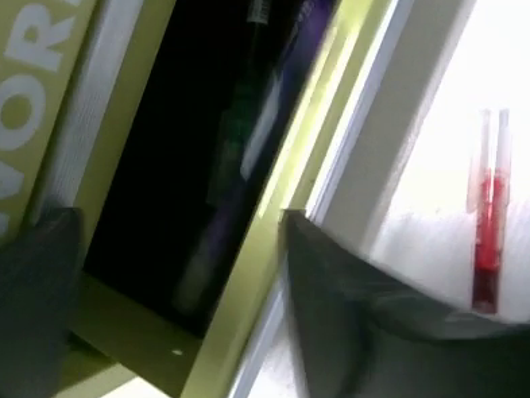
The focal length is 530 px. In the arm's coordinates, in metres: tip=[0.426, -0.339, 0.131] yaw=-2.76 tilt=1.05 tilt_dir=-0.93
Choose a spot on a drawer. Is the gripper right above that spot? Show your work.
Drawer: at (128, 315)
Spot straight below the gripper: (288, 221)
Gap right in the picture: about -0.064 m
Gap up in the picture: about -0.042 m
Picture right, in the arm's axes = (cos(yaw), sin(yaw)) = (cos(-2.76), sin(-2.76)) = (-0.928, -0.372)
Picture up, in the arm's axes = (-sin(yaw), cos(yaw)) = (0.372, -0.928)
Move = gap right * picture right + gap up * picture up = -0.064 * (-0.928, -0.372) + (-0.042) * (0.372, -0.928) = (0.044, 0.063) m
Target = tip + move = (0.426, -0.339) + (0.044, 0.063) = (0.470, -0.276) m
Length of the move = sqrt(0.044^2 + 0.063^2) = 0.077 m
Lined up (within 0.02 m)? 0.077 >= 0.02, so no
